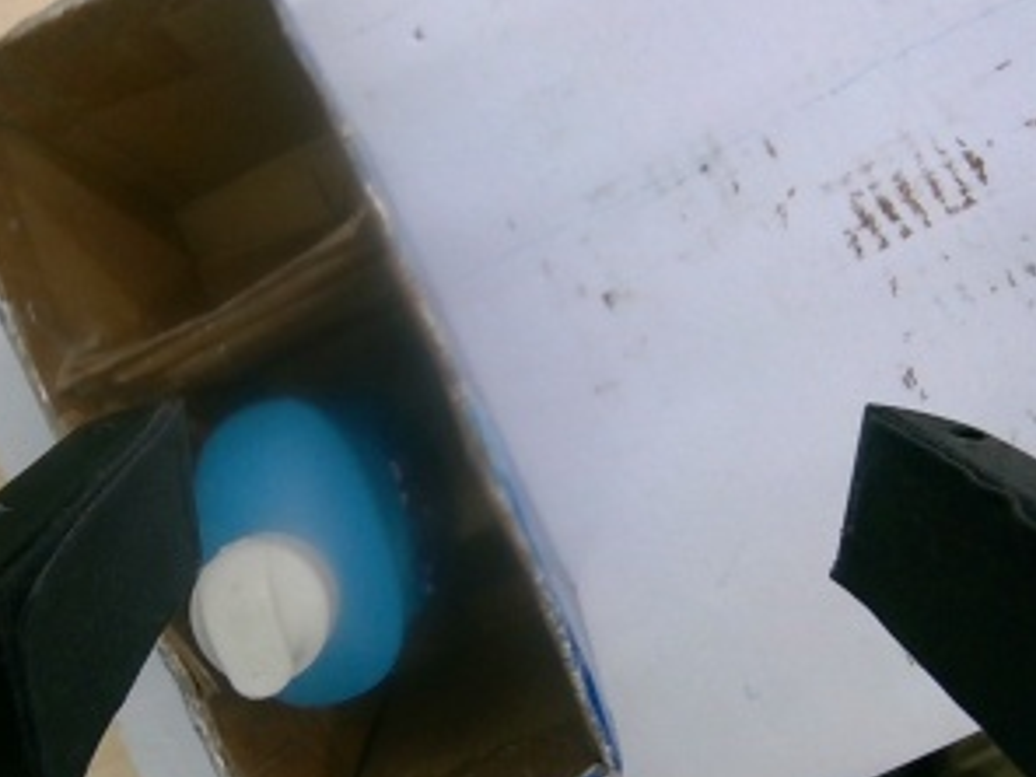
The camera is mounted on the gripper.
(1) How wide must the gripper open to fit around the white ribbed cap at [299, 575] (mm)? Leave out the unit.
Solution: 30
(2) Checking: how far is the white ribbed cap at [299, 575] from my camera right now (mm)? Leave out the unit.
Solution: 169
